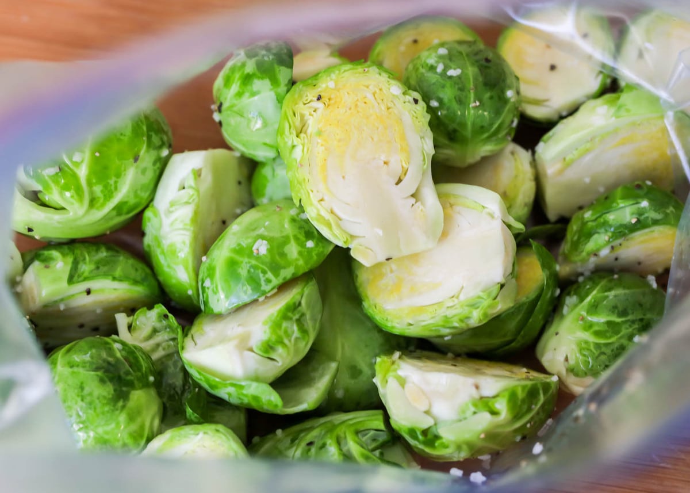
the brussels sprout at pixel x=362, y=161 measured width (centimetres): 3
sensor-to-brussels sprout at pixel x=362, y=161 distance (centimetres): 18
